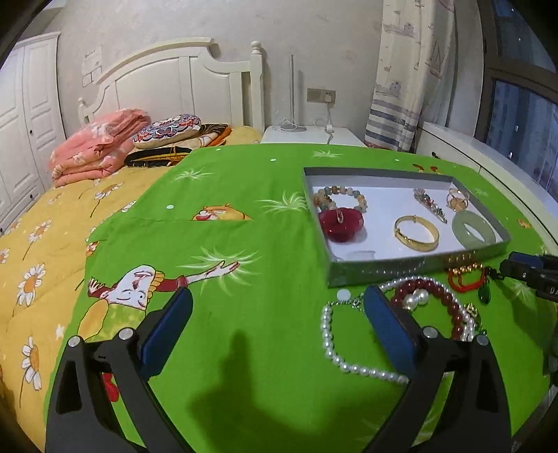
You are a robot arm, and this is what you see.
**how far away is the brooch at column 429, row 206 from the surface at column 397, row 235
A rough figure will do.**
11 cm.

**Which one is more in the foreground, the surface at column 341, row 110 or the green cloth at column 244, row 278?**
The green cloth at column 244, row 278.

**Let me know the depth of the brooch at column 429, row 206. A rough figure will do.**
26 cm.

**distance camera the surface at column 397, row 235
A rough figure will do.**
21 cm.

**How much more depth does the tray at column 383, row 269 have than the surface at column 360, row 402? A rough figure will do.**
6 cm.

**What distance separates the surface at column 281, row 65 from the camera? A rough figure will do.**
101 cm.

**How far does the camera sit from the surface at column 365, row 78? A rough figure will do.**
102 cm.

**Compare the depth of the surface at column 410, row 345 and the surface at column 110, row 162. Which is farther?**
The surface at column 110, row 162.

